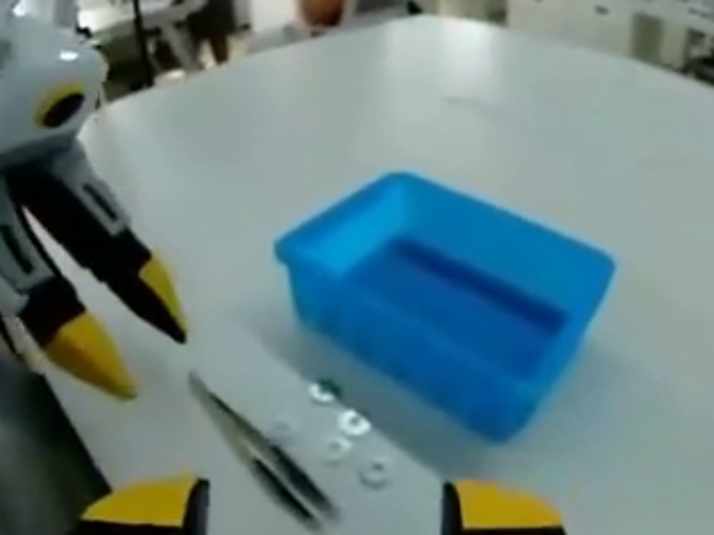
Does the tweezers at (266, 465) sit beyond the 100 mm mark from the camera?
Options: No | Yes
Yes

quick check: the spot at pixel (320, 459) or the spot at pixel (397, 146) closer to cam?
Options: the spot at pixel (397, 146) | the spot at pixel (320, 459)
the spot at pixel (320, 459)

Is it more than 110 mm from the camera to the spot at pixel (85, 438)?
Options: Yes | No
Yes

How far is the spot at pixel (107, 109) from the spot at pixel (320, 459)?
Options: 689 mm | 1250 mm
689 mm

From the camera's point of view, which is nearer: the spot at pixel (608, 273) or the spot at pixel (107, 109)?
Options: the spot at pixel (107, 109) | the spot at pixel (608, 273)
the spot at pixel (608, 273)

Would you say the spot at pixel (413, 400) lies more than 590 mm from where the camera is?
Options: No | Yes
No

Give me the depth of the spot at pixel (420, 32).
Options: 1619 mm | 2607 mm | 624 mm | 1005 mm
1005 mm

Work out how far the spot at pixel (608, 273) is from the tweezers at (266, 465).
Options: 352 mm | 214 mm | 129 mm | 78 mm
214 mm

